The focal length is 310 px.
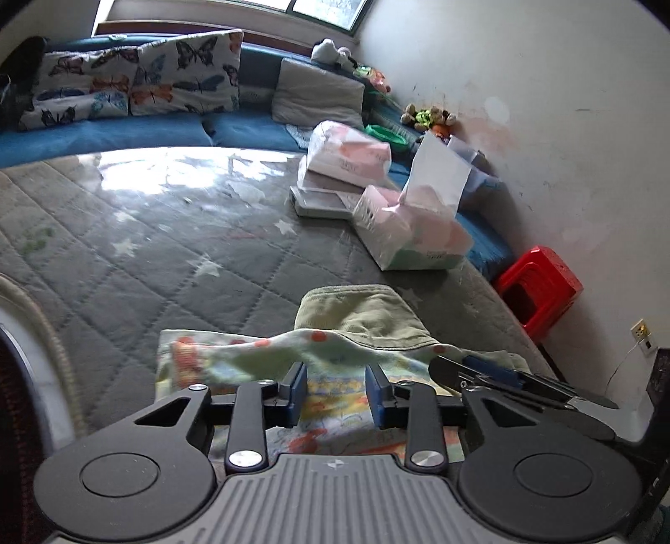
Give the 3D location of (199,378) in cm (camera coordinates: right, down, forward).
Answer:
(-7.2, 4.4, 14.7)

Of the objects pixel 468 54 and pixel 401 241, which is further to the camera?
pixel 468 54

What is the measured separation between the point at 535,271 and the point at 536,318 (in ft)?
0.661

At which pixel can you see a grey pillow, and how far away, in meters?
[318,93], 1.591 meters

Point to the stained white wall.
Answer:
(544,104)

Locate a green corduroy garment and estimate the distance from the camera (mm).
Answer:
(368, 313), 247 mm

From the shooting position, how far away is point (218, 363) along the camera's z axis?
16.1 centimetres

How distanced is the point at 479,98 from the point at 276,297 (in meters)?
1.932

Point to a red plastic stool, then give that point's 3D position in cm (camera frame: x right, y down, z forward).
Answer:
[540, 289], at (86.8, -2.0, 112.4)

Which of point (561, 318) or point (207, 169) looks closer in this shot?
point (207, 169)

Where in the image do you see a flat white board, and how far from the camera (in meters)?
[318, 205], 0.338 meters

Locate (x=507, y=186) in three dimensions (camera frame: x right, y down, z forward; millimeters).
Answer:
(942, -594, 1462)

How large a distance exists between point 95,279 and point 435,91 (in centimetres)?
219.7

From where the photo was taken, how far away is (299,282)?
0.263m

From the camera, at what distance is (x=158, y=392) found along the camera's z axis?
0.146 meters

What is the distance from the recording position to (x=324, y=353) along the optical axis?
18.9cm

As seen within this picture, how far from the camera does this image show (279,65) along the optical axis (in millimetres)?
1448

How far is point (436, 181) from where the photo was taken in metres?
0.327

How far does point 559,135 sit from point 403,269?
61.47 inches

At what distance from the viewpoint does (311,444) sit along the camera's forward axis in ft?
0.495

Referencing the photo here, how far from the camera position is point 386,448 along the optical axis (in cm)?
16.3

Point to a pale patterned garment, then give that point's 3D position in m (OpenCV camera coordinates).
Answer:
(251,360), at (-0.050, 0.039, 0.175)
